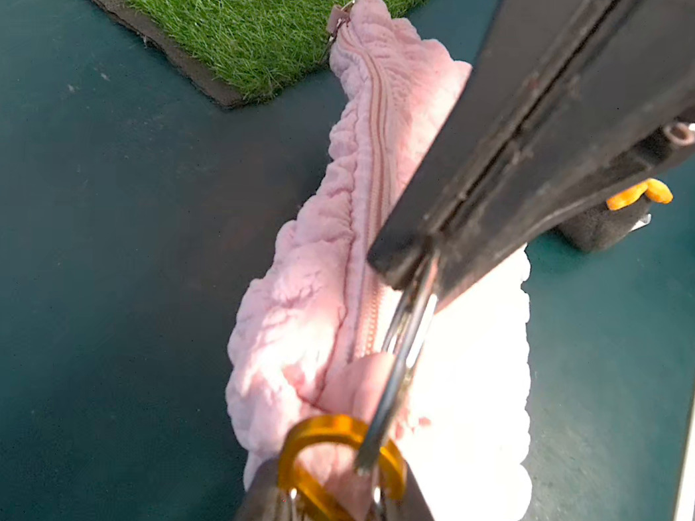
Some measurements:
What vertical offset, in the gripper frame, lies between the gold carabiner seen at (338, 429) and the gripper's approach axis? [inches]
Up by 0.6 inches.
